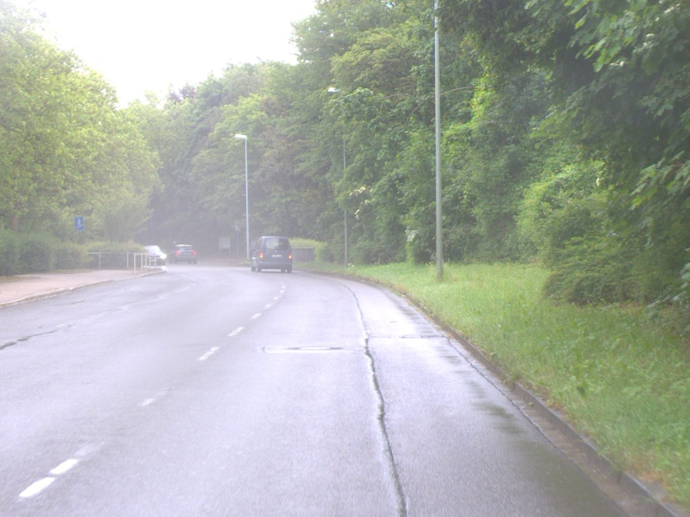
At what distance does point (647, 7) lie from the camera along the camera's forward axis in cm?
1209

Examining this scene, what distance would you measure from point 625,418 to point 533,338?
7927 mm

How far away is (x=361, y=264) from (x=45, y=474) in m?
67.9

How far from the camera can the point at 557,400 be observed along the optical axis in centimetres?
1533

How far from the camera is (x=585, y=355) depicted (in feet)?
56.5

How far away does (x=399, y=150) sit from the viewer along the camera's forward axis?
71877mm

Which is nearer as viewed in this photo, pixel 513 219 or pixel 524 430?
pixel 524 430

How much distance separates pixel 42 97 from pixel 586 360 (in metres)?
45.7

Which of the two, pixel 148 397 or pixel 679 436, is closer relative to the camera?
pixel 679 436

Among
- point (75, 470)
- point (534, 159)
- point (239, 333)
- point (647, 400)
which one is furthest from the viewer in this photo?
point (534, 159)

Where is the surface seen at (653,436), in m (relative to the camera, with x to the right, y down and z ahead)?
(2.01, 1.15, 11.41)

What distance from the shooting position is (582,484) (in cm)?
1084

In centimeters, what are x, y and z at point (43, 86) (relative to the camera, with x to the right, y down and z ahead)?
(-1058, -601, 6212)

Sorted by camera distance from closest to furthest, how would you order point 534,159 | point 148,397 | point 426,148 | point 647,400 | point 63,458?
point 63,458
point 647,400
point 148,397
point 534,159
point 426,148

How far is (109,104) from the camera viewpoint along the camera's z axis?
247 ft

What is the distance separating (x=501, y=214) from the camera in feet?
196

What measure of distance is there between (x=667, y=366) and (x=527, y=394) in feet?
6.73

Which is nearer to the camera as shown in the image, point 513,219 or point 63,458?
point 63,458

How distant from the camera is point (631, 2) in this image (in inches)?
532

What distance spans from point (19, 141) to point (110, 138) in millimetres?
15002

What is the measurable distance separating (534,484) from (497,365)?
943 centimetres

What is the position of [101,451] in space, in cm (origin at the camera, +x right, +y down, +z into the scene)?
(-167, 132, 1208)

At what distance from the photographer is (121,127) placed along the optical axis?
255 feet
